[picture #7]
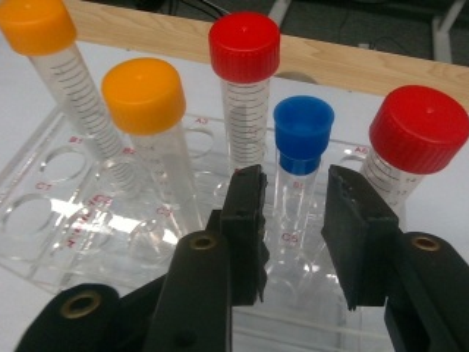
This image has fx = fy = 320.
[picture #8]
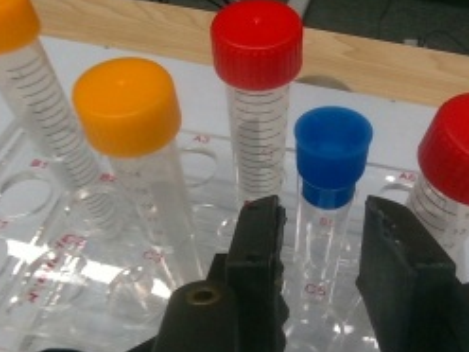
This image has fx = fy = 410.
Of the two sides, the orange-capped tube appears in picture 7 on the left.
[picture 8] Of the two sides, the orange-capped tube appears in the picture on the left.
